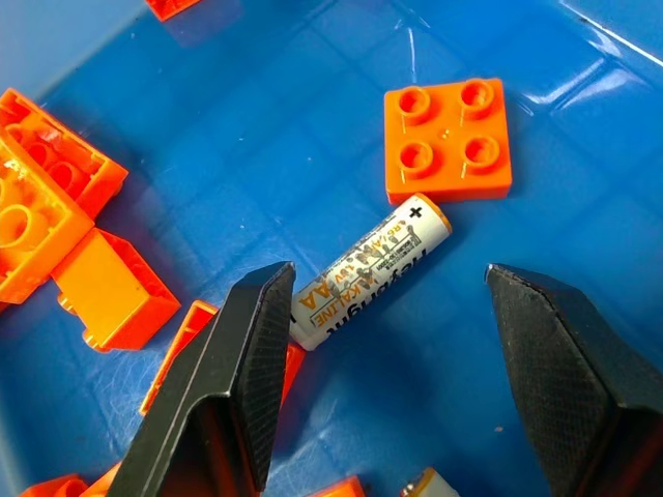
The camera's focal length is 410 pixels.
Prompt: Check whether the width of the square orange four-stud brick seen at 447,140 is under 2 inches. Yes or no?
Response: yes

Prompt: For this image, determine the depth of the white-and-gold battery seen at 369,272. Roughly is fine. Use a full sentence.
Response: The white-and-gold battery seen at 369,272 lies at roughly 10 centimetres from the camera.

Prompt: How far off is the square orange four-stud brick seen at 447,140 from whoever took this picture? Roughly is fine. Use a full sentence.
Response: Along the camera's viewing axis, the square orange four-stud brick seen at 447,140 is 11 centimetres out.

